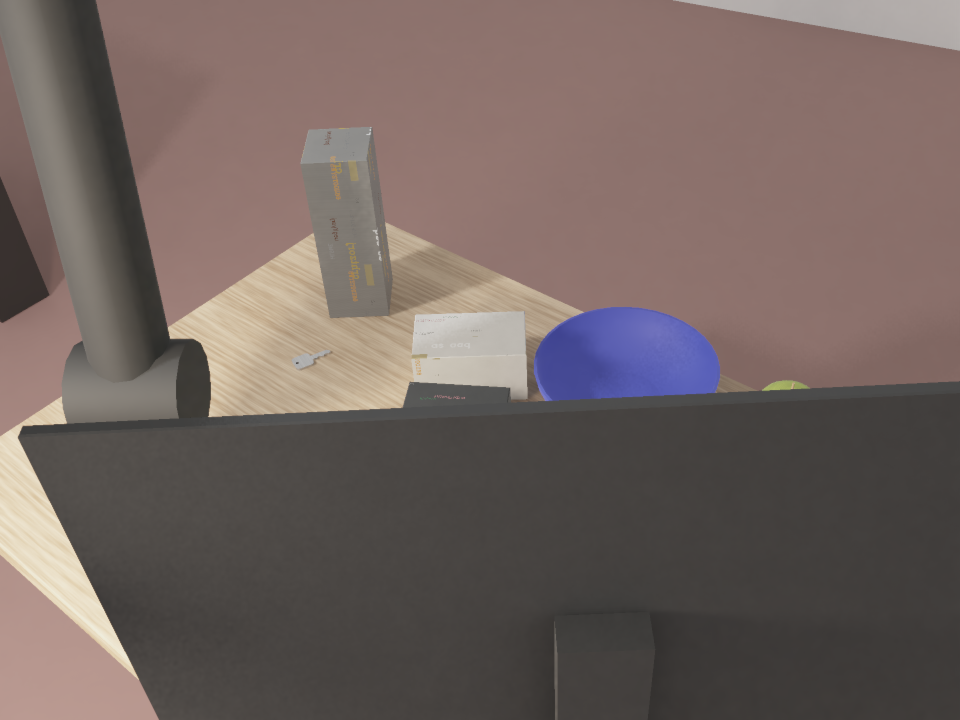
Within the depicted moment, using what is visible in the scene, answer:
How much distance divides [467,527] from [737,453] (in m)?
0.145

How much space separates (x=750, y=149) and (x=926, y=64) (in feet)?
2.390

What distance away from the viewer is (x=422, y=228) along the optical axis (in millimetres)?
2520

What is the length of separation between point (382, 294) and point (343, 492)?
2.377ft

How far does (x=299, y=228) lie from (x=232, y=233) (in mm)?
165

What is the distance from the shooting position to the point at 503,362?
1.103 m

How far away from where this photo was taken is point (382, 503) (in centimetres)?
53.6

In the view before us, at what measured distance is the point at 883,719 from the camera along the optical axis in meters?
0.689

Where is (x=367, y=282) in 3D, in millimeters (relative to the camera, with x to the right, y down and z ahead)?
(-133, -92, 1226)

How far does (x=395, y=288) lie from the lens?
1.300 m

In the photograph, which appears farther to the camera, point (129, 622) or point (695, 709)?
point (695, 709)

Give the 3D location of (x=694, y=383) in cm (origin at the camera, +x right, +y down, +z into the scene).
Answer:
(23.1, 2.5, 111.8)

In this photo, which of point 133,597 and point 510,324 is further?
point 510,324

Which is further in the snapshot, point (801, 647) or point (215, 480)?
point (801, 647)

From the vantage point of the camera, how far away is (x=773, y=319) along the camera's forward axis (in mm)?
2200

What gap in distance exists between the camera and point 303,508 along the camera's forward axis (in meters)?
0.537

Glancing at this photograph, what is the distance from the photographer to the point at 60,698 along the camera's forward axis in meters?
1.614
